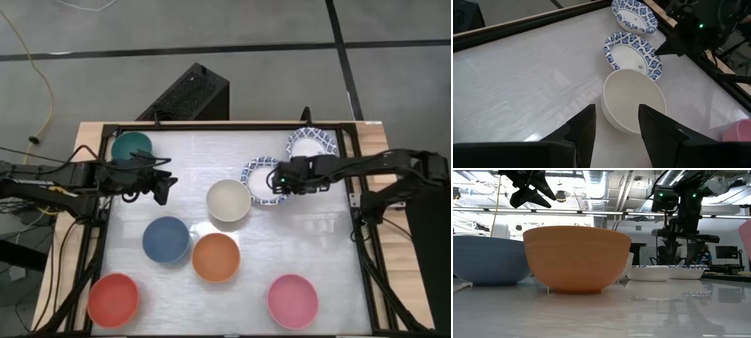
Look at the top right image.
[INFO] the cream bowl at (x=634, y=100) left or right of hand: Right.
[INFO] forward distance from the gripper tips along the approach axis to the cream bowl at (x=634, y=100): 11 inches.
